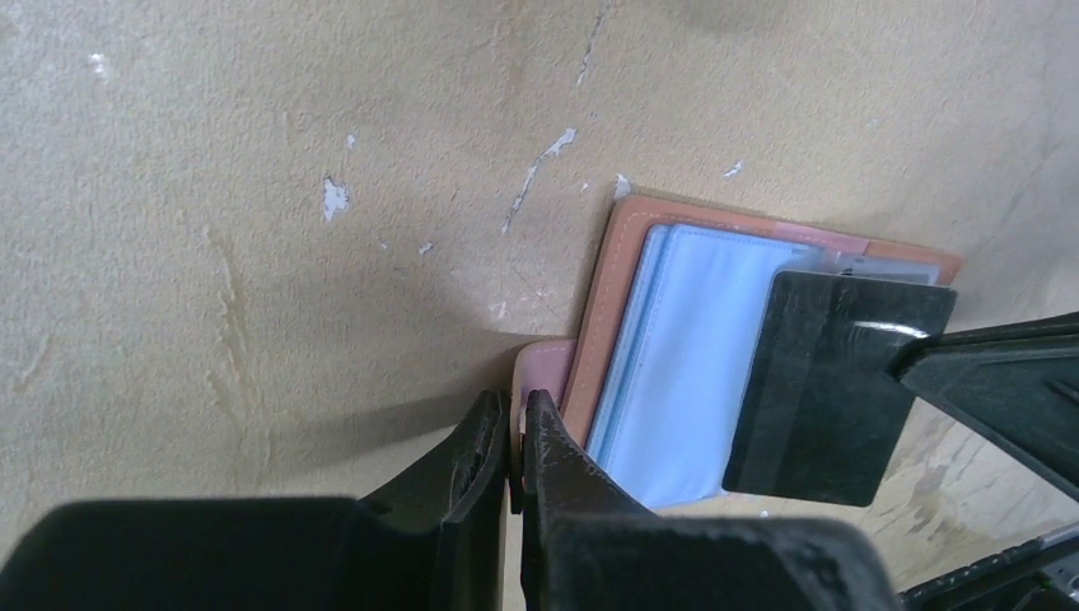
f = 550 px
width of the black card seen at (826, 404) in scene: 2.2 in
